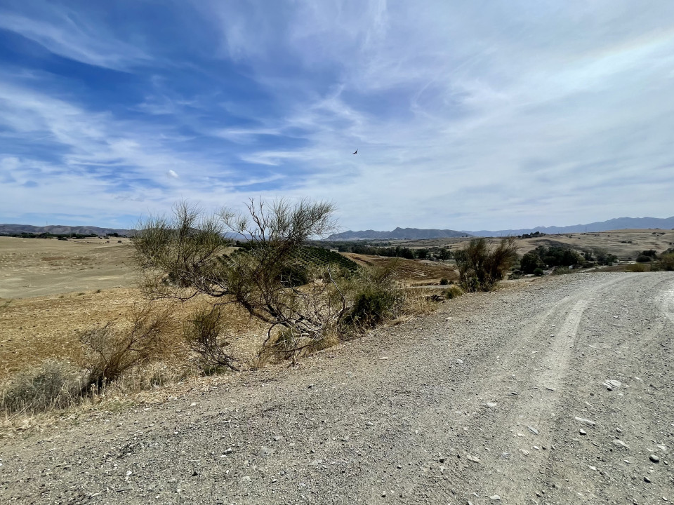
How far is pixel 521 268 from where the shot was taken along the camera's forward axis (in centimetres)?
3109

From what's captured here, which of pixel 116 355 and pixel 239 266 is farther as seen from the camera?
pixel 239 266

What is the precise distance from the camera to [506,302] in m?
10.4

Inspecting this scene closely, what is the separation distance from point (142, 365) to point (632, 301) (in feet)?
39.6

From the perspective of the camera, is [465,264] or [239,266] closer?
[239,266]

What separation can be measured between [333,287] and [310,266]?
3.41 ft

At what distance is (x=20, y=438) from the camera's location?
3.99m

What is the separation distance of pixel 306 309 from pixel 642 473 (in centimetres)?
872

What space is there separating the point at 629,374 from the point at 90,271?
5117 centimetres

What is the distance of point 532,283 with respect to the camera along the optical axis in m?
15.9

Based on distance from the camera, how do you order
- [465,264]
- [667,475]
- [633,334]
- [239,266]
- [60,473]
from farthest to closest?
[465,264]
[239,266]
[633,334]
[60,473]
[667,475]

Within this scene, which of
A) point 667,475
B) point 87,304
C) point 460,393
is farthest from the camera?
point 87,304

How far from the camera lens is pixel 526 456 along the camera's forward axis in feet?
9.62

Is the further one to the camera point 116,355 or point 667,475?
point 116,355

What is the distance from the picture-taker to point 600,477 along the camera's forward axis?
8.62 ft

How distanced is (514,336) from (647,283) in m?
9.12

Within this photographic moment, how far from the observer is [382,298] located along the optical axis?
10.8 metres

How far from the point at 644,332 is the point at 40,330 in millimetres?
19707

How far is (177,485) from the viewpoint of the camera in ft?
9.37

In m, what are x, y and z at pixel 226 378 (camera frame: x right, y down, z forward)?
(-1.83, 2.10, 5.96)

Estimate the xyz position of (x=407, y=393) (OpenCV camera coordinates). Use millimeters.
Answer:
(877, 1755, 4408)

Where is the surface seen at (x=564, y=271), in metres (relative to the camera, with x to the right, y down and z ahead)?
(14.44, 1.20, 22.48)

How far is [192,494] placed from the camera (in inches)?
108
